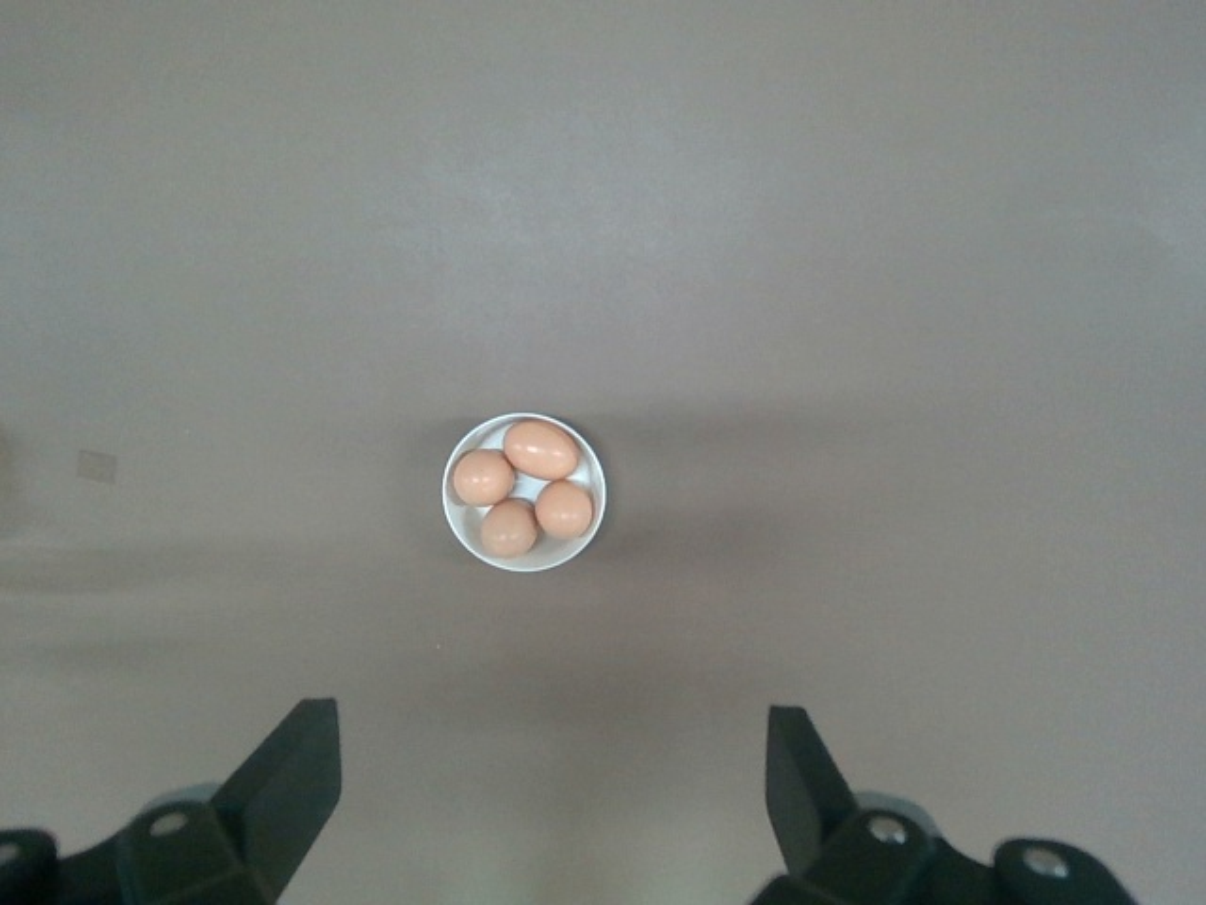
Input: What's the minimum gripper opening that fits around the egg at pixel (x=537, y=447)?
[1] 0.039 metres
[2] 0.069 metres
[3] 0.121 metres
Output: [1]
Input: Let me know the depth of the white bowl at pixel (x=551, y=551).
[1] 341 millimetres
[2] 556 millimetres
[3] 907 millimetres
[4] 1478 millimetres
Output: [2]
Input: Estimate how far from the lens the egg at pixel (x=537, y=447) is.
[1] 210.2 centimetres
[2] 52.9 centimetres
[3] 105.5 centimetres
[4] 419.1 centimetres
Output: [2]
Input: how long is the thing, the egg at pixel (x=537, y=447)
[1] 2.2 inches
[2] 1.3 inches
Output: [1]
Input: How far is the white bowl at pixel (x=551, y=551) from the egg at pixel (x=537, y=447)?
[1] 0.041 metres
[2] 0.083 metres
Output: [2]
